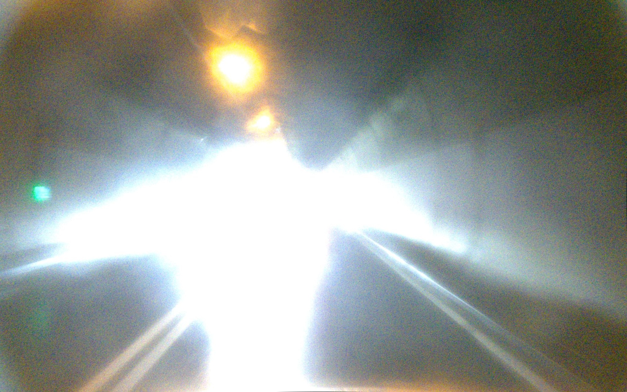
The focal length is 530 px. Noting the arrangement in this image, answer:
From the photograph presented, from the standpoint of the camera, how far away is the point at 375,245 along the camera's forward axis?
49.6 ft

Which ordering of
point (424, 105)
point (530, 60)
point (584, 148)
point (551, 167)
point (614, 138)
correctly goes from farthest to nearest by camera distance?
point (424, 105), point (530, 60), point (551, 167), point (584, 148), point (614, 138)

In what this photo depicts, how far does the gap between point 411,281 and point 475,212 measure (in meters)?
2.73

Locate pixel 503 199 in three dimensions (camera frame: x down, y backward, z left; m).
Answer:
(0.11, -9.73, -3.41)

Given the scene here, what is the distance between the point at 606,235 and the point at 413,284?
3.44 m

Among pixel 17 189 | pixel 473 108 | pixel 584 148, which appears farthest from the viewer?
pixel 17 189

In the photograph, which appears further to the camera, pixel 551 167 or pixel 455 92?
pixel 455 92

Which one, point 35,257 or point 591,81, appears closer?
point 591,81

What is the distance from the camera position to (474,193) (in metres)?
11.5

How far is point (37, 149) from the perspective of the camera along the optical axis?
43.2ft

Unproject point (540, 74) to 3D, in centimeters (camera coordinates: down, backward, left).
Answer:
(-170, -797, -336)

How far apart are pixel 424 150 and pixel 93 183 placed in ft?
34.8

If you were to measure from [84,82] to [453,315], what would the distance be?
12.0 metres

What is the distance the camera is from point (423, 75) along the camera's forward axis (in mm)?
14367

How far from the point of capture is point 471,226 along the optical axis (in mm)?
11434

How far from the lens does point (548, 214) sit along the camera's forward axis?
25.7 ft

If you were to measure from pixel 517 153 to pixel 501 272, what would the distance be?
202cm

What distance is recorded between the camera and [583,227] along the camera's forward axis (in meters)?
6.87

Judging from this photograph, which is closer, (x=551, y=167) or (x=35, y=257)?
(x=551, y=167)

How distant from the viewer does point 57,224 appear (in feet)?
47.1

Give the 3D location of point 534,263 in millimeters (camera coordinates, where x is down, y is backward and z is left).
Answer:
(1033, -8151, -3330)

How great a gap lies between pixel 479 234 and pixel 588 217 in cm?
414

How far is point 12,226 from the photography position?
39.4 ft
